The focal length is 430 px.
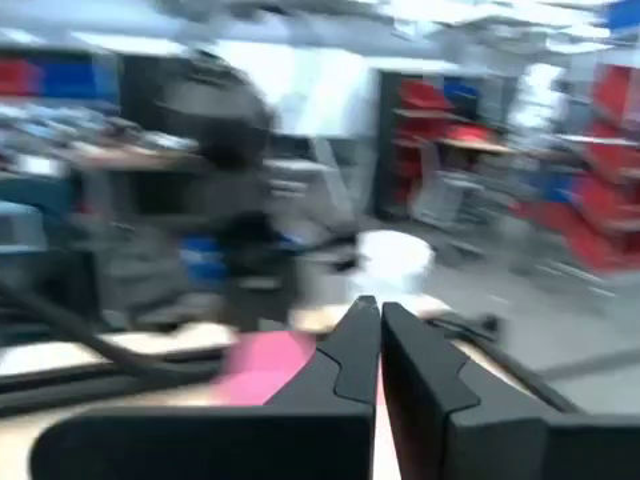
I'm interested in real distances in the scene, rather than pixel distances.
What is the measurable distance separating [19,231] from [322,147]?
320.8 centimetres

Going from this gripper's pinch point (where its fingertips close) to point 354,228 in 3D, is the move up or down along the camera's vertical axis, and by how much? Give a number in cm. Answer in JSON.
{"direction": "up", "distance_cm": 2.8}

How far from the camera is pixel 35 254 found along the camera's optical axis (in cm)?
208.7

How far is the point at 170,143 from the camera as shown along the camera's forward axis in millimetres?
2282

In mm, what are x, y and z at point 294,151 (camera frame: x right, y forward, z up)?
(-275, 4697, 956)

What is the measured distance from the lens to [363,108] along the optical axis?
4743 mm

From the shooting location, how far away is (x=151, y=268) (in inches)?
92.19

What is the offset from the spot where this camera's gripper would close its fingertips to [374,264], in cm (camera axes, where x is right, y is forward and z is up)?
(21.3, 170.7, -8.5)

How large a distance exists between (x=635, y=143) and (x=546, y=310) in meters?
1.135

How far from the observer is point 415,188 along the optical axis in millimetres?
4315

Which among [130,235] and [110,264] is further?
[130,235]

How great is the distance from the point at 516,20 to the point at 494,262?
2.543 m

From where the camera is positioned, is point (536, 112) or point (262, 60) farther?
point (262, 60)

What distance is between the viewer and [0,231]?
6.516 feet

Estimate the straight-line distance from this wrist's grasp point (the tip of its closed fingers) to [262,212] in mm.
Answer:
218

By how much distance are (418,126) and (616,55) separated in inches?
75.09

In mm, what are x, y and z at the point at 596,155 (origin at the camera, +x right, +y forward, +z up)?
(1741, 2628, 533)

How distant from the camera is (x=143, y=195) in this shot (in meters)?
3.004

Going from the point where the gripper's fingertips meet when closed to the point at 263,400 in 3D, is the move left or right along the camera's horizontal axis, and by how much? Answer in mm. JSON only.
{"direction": "left", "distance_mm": 45}

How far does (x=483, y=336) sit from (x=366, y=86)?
435.9 centimetres

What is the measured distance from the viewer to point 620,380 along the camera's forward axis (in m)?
1.989

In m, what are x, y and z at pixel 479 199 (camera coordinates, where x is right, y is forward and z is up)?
(1.376, 3.668, 0.350)

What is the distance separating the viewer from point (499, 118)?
13.337 ft

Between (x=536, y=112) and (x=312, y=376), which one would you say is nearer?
(x=312, y=376)

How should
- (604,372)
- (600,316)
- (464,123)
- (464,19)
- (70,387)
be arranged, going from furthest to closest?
(464,19)
(464,123)
(600,316)
(604,372)
(70,387)

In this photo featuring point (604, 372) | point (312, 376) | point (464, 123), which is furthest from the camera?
point (464, 123)

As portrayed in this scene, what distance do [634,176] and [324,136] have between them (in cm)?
296.9
